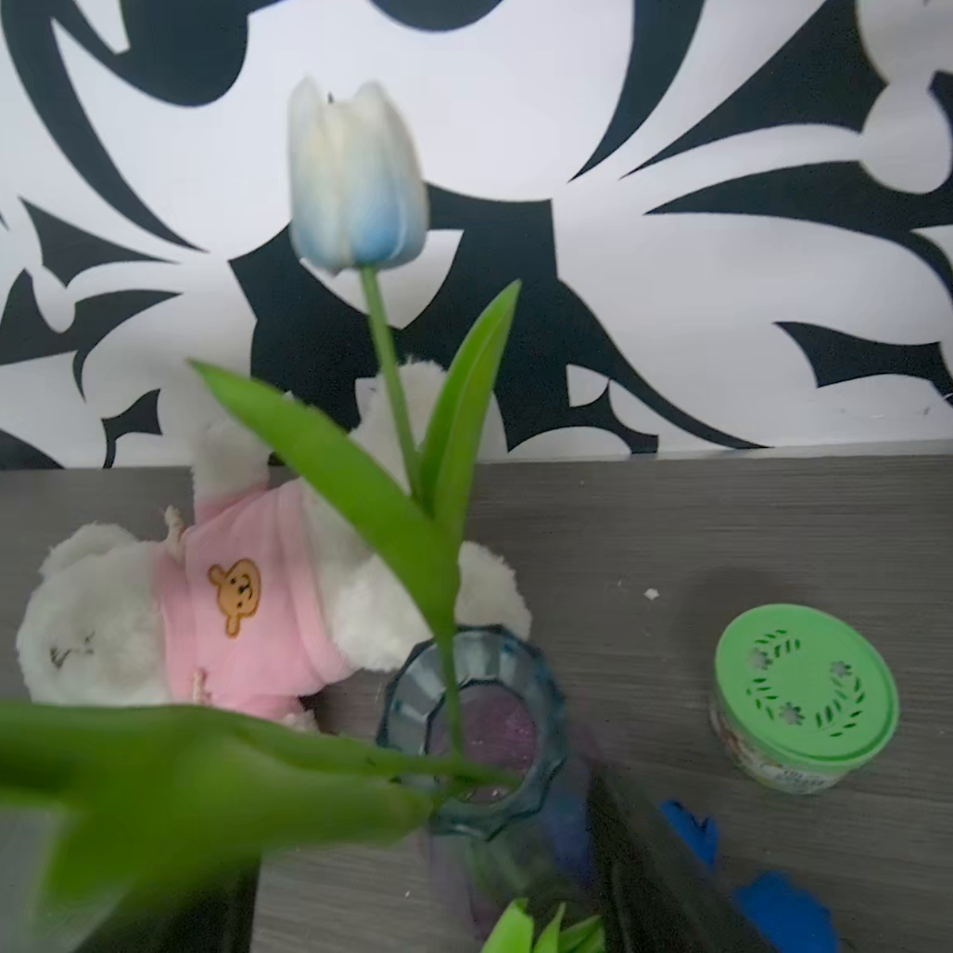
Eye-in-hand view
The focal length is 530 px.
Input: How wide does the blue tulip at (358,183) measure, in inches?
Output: 1.3 inches.
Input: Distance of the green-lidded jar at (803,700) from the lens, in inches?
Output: 9.0 inches.
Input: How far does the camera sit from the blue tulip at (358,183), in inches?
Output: 5.0 inches.
